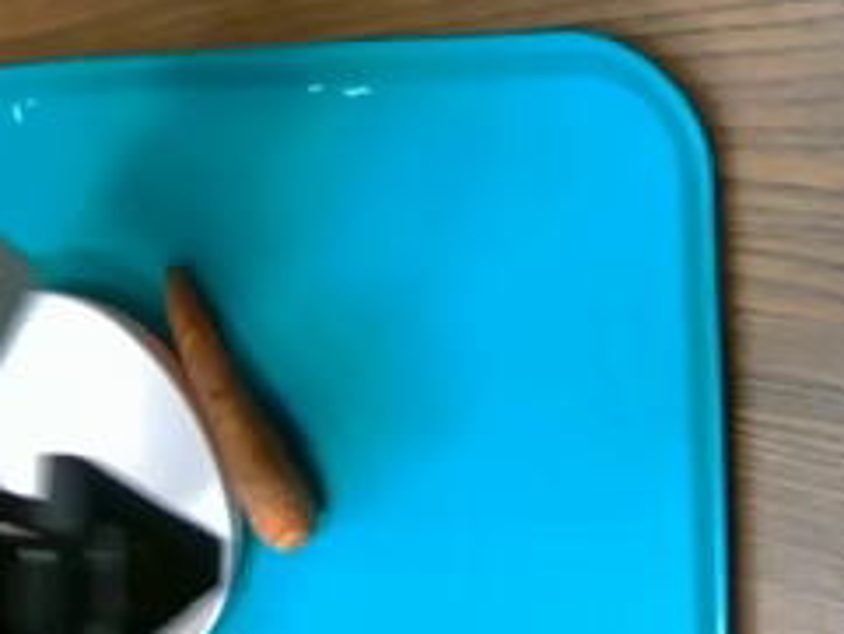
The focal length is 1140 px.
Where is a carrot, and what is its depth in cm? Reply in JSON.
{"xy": [250, 450], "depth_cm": 46.6}
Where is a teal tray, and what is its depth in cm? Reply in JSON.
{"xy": [429, 201], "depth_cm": 41.8}
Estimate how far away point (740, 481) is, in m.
0.372
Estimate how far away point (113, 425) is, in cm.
54.1
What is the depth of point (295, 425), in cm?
48.0
